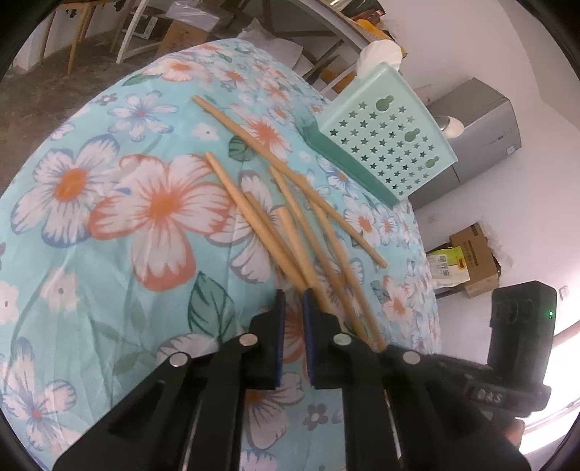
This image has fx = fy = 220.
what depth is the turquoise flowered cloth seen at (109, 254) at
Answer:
Close to 2.6 inches.
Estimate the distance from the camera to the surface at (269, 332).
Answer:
3.2 inches or so.
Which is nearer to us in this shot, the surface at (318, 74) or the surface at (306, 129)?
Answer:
The surface at (306, 129), it seems.
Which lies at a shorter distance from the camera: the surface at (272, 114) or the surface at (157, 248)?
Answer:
The surface at (157, 248) sits closer.
